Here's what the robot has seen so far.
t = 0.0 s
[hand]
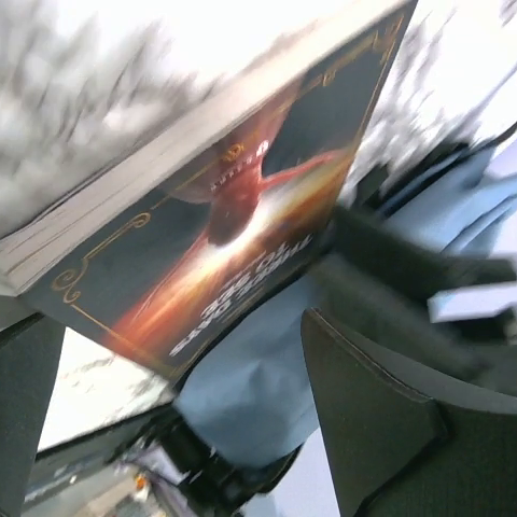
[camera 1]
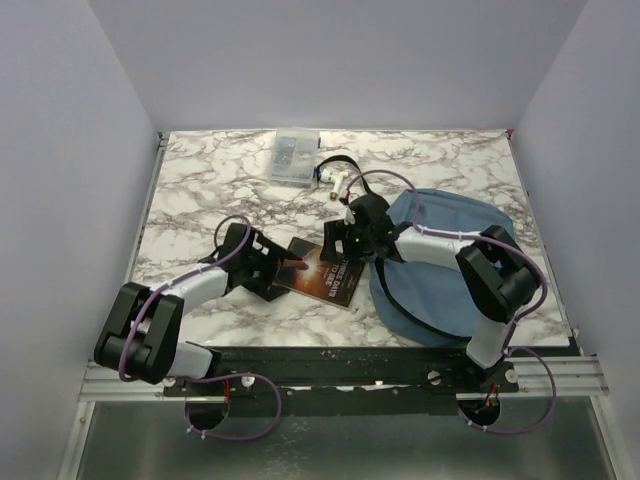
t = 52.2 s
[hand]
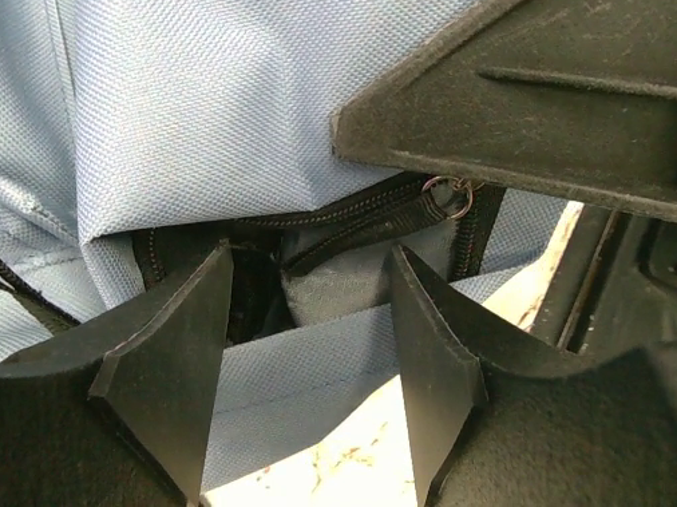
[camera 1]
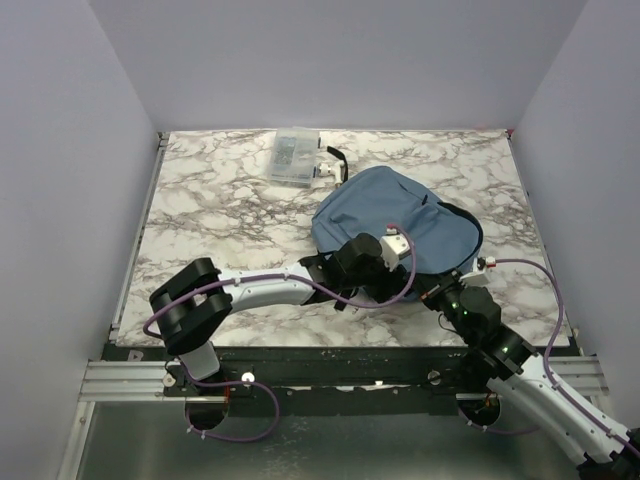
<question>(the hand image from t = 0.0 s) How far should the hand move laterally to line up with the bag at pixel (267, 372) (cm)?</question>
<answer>right by 5.9</answer>
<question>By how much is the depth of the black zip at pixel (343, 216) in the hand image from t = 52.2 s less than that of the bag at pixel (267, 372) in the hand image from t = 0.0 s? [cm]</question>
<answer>19.6</answer>
